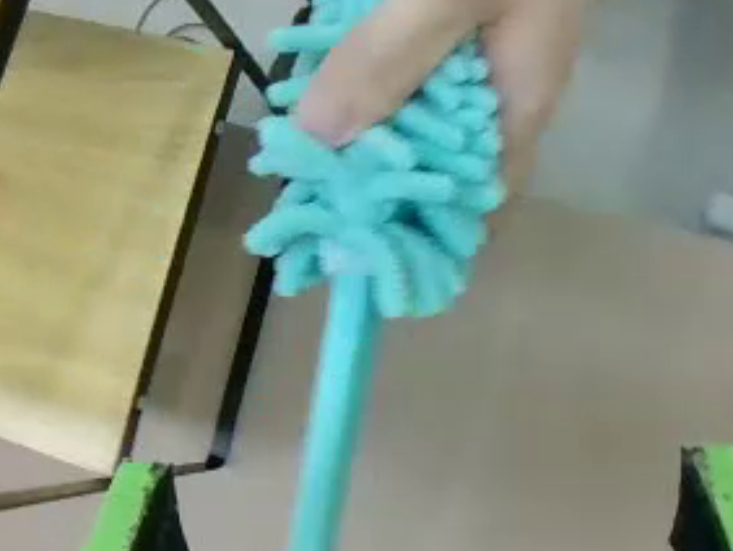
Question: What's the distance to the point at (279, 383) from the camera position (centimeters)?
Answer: Roughly 55.2 centimeters.

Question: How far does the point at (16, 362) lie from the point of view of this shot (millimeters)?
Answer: About 405 millimeters from the camera.

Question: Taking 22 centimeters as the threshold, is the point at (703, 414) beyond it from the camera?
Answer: Yep.

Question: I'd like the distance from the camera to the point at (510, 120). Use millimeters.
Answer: About 218 millimeters.

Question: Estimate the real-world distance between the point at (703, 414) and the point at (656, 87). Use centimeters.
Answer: Best guess: 99.5 centimeters.

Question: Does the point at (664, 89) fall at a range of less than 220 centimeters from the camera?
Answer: Yep.

